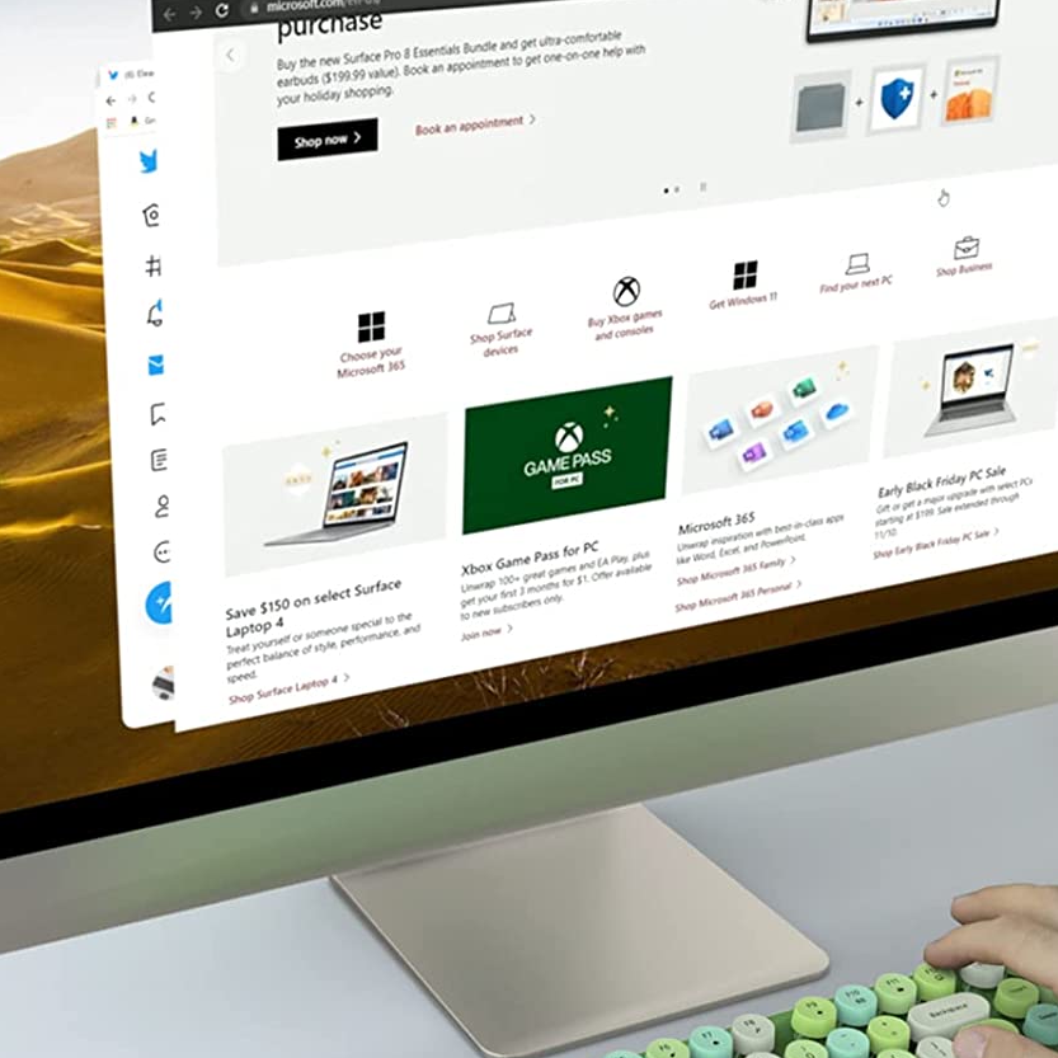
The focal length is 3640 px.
Input: How much distance separates the camera from the monitor stand at (x=577, y=932)?
Options: 0.60 meters | 1.25 meters
Output: 1.25 meters
